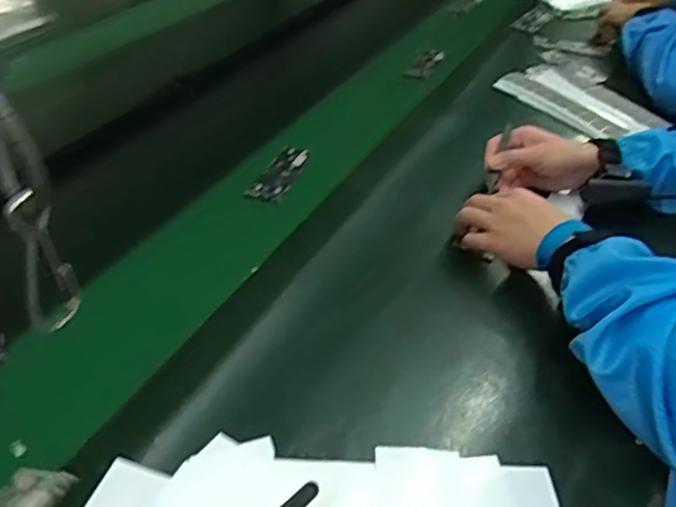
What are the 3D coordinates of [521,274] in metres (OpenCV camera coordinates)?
(0.187, 0.022, 0.664)

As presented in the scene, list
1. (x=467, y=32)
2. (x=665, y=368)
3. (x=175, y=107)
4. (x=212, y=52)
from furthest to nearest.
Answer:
(x=212, y=52), (x=467, y=32), (x=175, y=107), (x=665, y=368)

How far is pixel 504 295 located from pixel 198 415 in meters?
0.33

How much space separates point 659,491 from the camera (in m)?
0.47

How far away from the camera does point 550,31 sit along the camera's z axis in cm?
115.9

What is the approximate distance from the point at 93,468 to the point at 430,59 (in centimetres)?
81.8

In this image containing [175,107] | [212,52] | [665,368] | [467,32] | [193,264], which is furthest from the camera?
[212,52]

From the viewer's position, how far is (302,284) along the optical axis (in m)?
0.66

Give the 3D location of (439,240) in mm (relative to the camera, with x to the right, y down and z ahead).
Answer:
(109, -14, 697)

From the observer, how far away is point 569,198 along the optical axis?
0.76 meters

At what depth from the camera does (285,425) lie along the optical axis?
504 millimetres

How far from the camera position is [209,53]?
64.68 inches

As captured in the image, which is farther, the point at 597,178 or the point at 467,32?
the point at 467,32

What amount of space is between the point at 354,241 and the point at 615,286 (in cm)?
28.3

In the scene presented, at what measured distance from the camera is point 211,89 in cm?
97.6

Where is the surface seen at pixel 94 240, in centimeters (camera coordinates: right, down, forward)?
(-33.2, -1.8, 88.6)

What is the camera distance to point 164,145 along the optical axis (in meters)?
0.89

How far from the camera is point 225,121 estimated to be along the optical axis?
3.223ft

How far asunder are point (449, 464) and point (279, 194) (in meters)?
0.38

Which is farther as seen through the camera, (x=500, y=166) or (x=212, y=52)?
(x=212, y=52)

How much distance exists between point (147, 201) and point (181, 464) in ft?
1.66

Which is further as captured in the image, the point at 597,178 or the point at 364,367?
the point at 597,178

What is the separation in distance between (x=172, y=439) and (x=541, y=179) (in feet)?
1.61
